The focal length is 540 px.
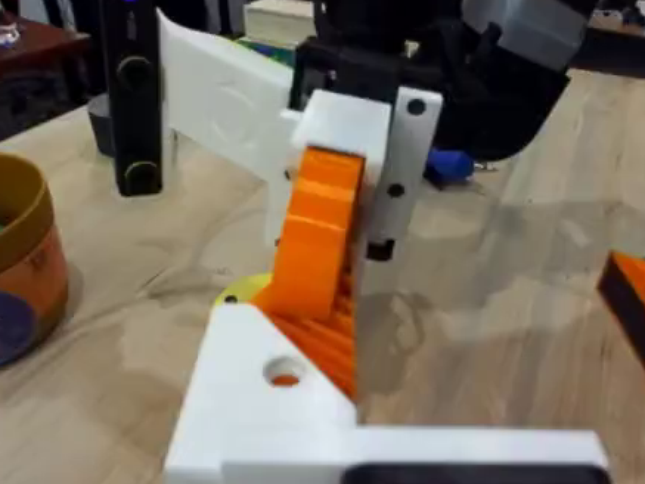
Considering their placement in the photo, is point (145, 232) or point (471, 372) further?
point (145, 232)

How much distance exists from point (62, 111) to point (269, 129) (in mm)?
2997

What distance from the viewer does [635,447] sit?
311 mm

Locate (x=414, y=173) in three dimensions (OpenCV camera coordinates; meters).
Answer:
(0.040, -0.030, 0.231)

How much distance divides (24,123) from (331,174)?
120.20 inches

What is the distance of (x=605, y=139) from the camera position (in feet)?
2.13

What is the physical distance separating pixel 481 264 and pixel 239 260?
206 millimetres

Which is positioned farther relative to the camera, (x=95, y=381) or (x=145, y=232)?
(x=145, y=232)

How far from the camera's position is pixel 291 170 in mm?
179

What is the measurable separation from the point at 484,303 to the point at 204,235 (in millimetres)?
250

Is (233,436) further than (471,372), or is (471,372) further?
(471,372)

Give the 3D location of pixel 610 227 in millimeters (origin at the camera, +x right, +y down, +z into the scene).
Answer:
(274, -13, 496)

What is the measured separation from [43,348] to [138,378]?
7.5 centimetres

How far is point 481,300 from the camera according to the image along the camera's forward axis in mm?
417

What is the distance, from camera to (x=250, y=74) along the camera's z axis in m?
0.25

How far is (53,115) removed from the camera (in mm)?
2850

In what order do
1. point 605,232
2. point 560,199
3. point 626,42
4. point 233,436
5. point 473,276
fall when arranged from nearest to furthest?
point 233,436 < point 473,276 < point 605,232 < point 560,199 < point 626,42

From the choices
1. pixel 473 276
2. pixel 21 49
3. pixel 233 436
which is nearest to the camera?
pixel 233 436

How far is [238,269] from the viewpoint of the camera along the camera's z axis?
449 mm

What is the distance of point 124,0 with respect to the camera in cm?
26.5

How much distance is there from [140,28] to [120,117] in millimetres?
49

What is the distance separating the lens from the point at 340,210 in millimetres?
160

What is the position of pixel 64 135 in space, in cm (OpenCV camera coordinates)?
(-30.4, -12.6, 65.3)
